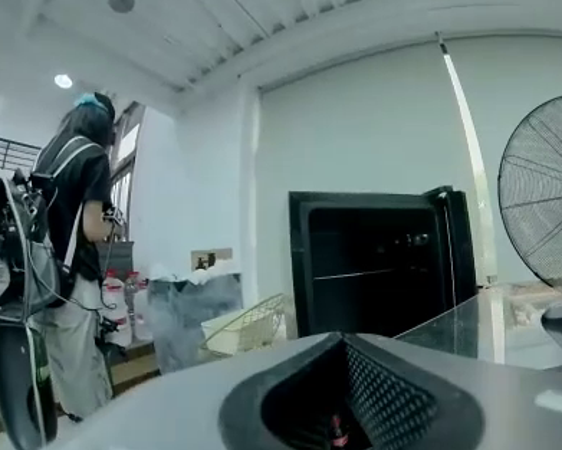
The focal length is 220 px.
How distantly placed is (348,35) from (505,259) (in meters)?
2.069

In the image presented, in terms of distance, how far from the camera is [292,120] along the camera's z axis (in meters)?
1.832

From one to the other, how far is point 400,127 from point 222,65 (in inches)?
77.37

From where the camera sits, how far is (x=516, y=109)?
807mm

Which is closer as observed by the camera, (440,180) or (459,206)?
(459,206)

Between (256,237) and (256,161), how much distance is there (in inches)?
27.53

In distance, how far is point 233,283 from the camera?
5.458ft

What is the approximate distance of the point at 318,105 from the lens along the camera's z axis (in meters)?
1.696

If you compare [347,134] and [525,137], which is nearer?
[525,137]

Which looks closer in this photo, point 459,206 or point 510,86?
point 459,206

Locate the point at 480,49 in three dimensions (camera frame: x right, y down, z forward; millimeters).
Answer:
(1414, -1415, 929)

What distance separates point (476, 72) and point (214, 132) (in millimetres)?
2339

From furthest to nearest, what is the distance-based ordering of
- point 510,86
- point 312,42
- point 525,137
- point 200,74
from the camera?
point 200,74
point 312,42
point 510,86
point 525,137

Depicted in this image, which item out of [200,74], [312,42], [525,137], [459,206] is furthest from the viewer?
[200,74]

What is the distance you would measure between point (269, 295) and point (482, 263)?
5.336 ft

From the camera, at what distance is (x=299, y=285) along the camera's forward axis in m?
0.380

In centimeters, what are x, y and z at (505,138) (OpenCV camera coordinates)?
(140.2, -59.6, 86.9)

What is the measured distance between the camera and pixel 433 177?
115.7cm

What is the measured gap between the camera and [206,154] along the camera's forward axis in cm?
216.0

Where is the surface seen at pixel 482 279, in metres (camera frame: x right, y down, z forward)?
(1.208, 0.346, 0.935)

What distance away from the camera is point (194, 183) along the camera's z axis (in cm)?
221.2

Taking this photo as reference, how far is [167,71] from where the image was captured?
2135 mm

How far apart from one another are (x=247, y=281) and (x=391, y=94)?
1853mm
